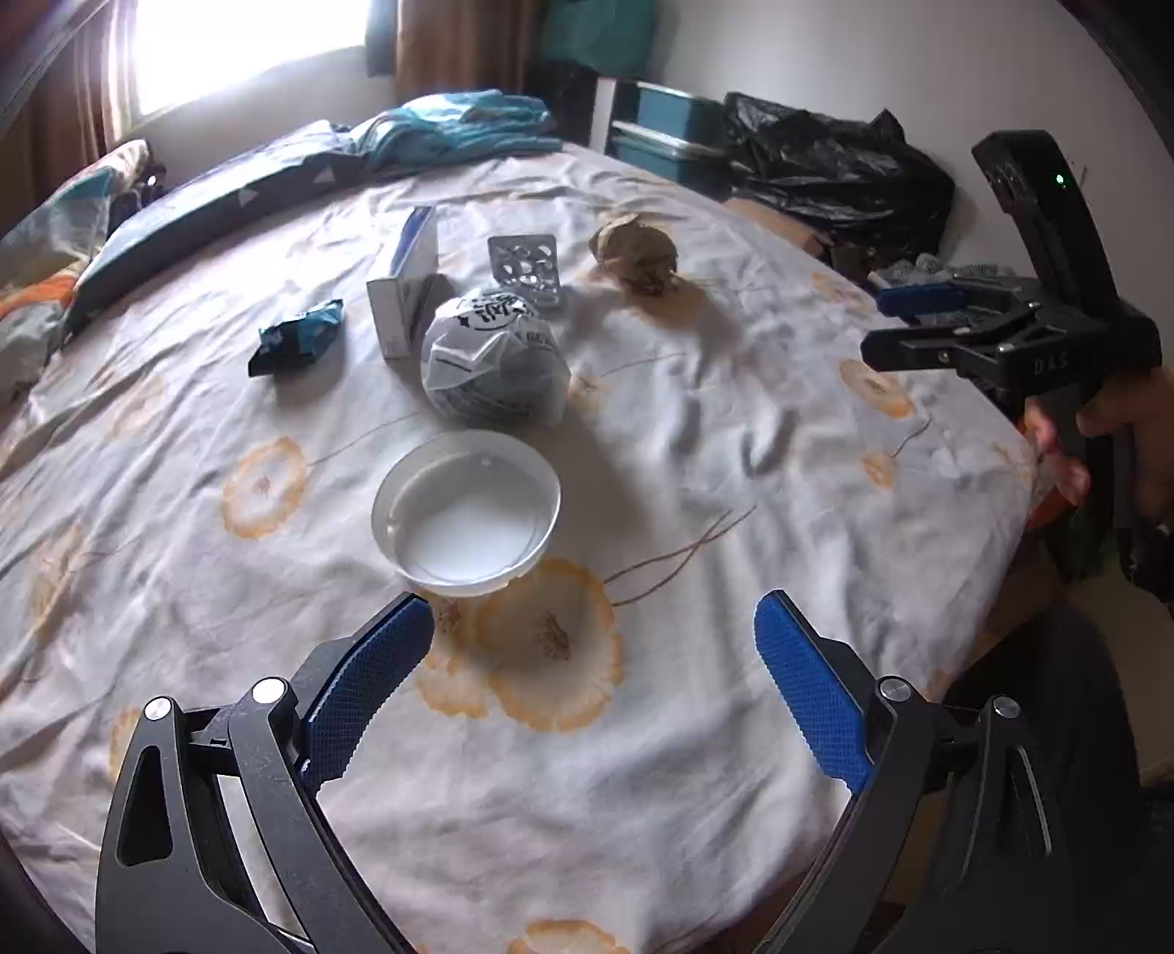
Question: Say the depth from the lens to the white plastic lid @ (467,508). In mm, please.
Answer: approx. 225 mm

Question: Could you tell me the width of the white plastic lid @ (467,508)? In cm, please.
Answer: approx. 9.5 cm

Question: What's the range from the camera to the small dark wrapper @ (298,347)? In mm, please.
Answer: approx. 275 mm

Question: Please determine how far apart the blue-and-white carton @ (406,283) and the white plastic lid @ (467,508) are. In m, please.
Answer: approx. 0.167 m

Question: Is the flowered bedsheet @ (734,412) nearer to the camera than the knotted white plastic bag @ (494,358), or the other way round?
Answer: the knotted white plastic bag

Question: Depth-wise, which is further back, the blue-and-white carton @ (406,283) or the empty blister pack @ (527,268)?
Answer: the empty blister pack

